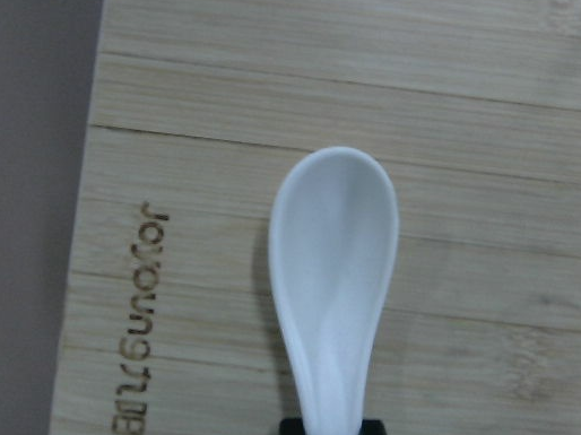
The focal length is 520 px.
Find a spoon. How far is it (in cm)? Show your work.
Location: (334, 222)
Opposite edges: (272, 292), (386, 292)
Size in pixels = 386 - 272 = 114 px
Physical size: about 3.2 cm
Distance from the camera = focal length * physical size / size in pixels = 520 * 3.2 / 114 = 14.6 cm
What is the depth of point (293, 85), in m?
0.16
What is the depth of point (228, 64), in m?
0.16
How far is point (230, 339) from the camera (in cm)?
15.7
